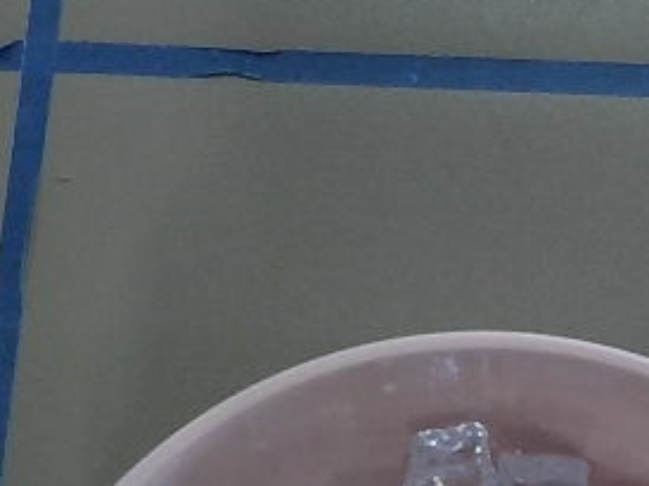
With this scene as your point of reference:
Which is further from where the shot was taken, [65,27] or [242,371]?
[65,27]

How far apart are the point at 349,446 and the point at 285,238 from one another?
0.09 meters

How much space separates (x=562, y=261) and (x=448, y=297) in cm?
3.5

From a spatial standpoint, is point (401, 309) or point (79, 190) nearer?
point (401, 309)

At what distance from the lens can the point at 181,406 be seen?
32.2 centimetres

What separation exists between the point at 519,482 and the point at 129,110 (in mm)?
165

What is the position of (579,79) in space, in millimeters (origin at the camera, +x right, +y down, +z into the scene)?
(76, -49, 322)

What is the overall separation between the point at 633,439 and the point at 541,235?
0.09m

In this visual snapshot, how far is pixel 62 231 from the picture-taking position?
33.7 cm

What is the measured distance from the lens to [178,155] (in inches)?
13.24

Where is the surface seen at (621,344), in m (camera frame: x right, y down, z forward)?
(0.085, 0.029, 0.306)

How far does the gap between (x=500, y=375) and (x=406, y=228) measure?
4.16 inches

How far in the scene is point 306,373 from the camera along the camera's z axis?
0.711ft

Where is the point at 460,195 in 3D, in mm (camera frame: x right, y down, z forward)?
(40, -14, 321)

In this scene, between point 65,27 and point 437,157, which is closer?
point 437,157

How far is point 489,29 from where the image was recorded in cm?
32.9

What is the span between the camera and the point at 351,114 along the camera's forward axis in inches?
13.02

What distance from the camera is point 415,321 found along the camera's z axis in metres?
0.32

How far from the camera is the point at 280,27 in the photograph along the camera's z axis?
339 millimetres

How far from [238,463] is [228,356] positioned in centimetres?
8.8

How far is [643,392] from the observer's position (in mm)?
215
